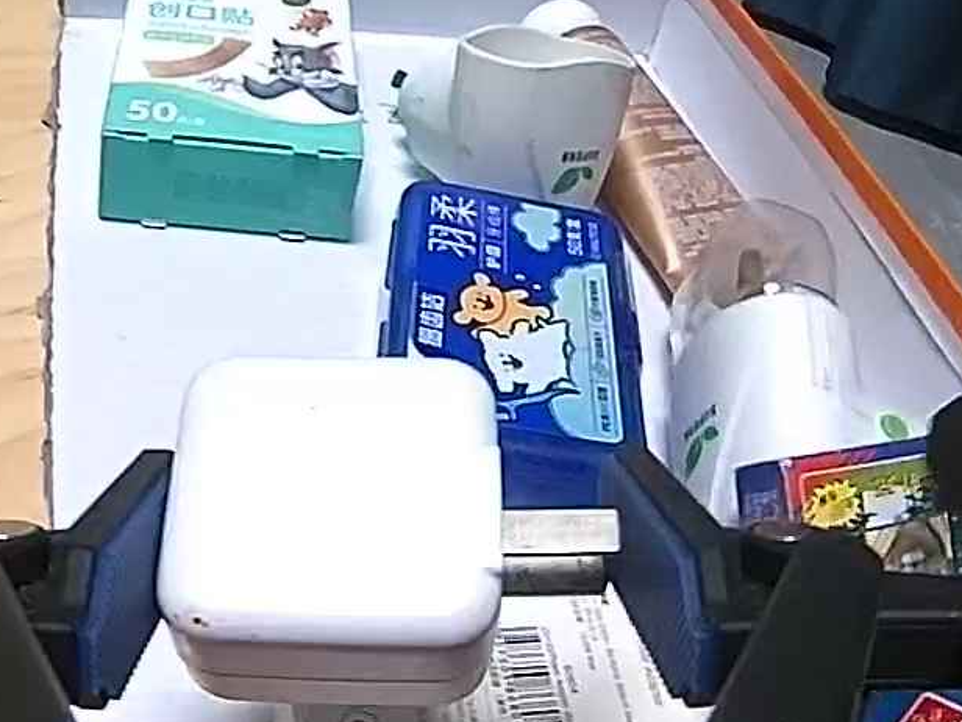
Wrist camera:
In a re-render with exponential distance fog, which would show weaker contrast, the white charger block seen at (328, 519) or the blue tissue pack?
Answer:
The blue tissue pack
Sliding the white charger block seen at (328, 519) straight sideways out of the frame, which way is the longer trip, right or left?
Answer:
Right
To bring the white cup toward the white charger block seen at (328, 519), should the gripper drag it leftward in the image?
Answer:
Yes
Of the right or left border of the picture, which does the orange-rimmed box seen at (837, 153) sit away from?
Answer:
Left
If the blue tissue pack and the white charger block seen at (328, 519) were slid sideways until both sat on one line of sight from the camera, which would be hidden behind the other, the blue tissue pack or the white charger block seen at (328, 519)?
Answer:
The blue tissue pack
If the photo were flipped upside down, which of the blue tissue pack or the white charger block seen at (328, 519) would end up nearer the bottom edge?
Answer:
The blue tissue pack
